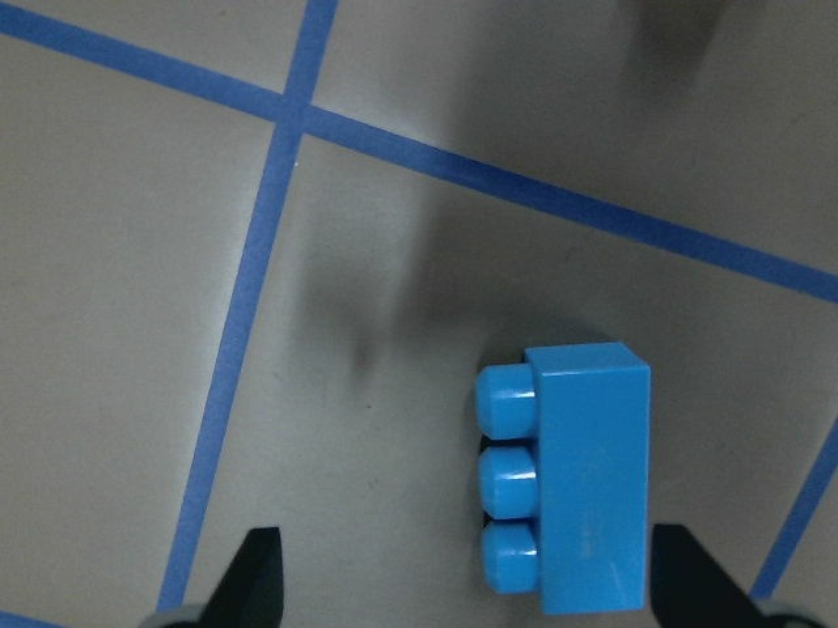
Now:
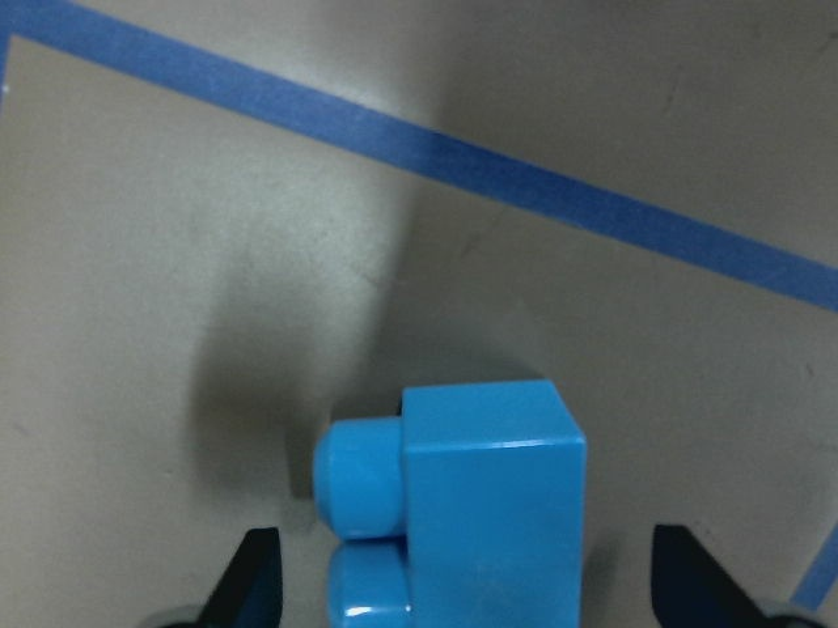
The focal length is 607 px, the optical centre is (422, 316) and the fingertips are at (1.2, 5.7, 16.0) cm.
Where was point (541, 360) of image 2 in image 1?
[615, 329]
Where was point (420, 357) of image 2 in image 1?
[535, 328]
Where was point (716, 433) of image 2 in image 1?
[734, 379]
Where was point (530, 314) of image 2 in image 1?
[608, 298]
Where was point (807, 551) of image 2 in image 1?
[802, 467]
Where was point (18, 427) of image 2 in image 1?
[281, 375]
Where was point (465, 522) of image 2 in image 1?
[575, 421]
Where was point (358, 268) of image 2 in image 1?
[495, 270]
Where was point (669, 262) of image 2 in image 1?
[697, 263]
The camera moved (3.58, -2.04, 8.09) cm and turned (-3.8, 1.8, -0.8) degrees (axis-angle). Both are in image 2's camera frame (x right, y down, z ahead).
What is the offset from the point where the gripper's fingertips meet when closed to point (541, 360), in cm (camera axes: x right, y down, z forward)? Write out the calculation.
In image 1: (615, 329)
Lens distortion: small
Without the rotation = (615, 329) rotated by (3.8, -1.8, 0.8) degrees = (594, 291)
Parallax in y = 291 - 360 = -69 px
Pixels from centre = 291 - 316 = -25 px
Depth = (focal length * move down - pixels from centre * move ahead) / parallax = (607 * (-2.04) - (-25) * 8.09) / (-69) = (-1238.28 - (-202.25)) / (-69) = -1036.03 / (-69) = 15.0 cm
Right of the camera = (x - centre x) * depth / focal length = (541 - 422) * 15.0 / 607 = 2.9 cm
Down from the camera = (y - centre y) * depth / focal length = (360 - 316) * 15.0 / 607 = 1.1 cm
Offset = (right, down, depth) - fingertips = (2.9, 1.1, 15.0) - (1.2, 5.7, 16.0) = (1.7, -4.6, -1.0) cm
Between the fingers? no
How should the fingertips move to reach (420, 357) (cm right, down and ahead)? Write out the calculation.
In image 1: (535, 328)
Lens distortion: small
Without the rotation = (535, 328) rotated by (3.8, -1.8, 0.8) degrees = (516, 289)
Parallax in x = 516 - 420 = 96 px
Pixels from centre = 516 - 422 = 94 px
Depth = (focal length * move right - pixels from centre * move ahead) / parallax = (607 * 3.58 - 94 * 8.09) / 96 = (2173.06 - 760.46) / 96 = 1412.6 / 96 = 14.7 cm
Right of the camera = (x - centre x) * depth / focal length = (420 - 422) * 14.7 / 607 = 0.0 cm
Down from the camera = (y - centre y) * depth / focal length = (357 - 316) * 14.7 / 607 = 1.0 cm
Offset = (right, down, depth) - fingertips = (0.0, 1.0, 14.7) - (1.2, 5.7, 16.0) = (-1.2, -4.7, -1.3) cm
Between the fingers? no
